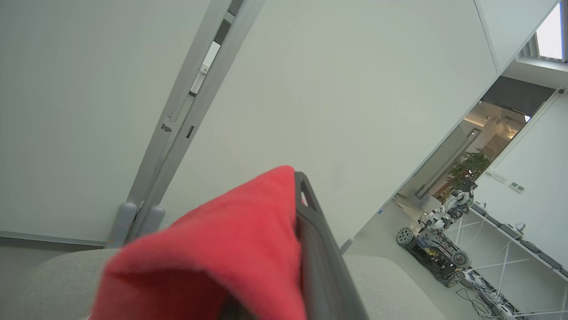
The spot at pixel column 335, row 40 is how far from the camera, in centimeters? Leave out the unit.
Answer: 53.5
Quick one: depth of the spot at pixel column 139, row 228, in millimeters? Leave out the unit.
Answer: 604
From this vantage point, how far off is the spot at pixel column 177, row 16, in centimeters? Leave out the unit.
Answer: 39.9
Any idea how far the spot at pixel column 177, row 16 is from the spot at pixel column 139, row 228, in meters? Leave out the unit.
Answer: 0.549
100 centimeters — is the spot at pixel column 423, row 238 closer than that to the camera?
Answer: no
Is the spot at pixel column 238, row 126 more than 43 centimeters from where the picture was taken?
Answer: yes
